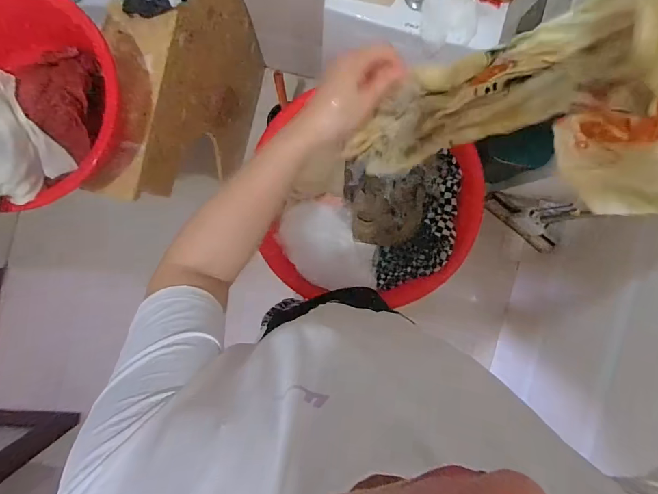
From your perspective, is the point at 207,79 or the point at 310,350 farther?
the point at 207,79

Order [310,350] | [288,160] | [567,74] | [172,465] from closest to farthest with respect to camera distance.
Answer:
1. [172,465]
2. [567,74]
3. [310,350]
4. [288,160]

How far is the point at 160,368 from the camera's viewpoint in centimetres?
28.8

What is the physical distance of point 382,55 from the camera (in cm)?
38.6

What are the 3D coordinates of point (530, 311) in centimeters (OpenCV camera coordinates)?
(75.2, 24.1, 145.7)

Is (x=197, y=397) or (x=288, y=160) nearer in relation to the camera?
(x=197, y=397)

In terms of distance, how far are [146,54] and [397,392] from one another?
66.3 centimetres

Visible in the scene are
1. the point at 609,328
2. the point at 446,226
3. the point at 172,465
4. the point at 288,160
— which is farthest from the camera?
the point at 609,328

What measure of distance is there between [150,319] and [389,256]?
0.674 meters

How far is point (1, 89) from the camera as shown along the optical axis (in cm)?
58.2

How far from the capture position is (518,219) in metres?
1.270

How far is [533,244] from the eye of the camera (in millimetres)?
1382

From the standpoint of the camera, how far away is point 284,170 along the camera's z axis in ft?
1.310

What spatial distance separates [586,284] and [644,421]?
46.3 centimetres

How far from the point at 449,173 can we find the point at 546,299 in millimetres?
781

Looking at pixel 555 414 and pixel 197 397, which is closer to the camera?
pixel 197 397

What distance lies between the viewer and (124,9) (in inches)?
25.48

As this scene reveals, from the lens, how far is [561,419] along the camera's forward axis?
1066 mm

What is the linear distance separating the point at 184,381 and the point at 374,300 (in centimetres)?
40.7

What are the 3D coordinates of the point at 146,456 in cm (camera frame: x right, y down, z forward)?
(-10.6, 12.1, 22.6)

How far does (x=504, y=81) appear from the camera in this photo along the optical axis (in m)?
0.316

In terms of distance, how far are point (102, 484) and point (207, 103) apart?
2.919ft

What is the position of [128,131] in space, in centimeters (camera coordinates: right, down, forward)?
(-33.1, -19.2, 64.6)
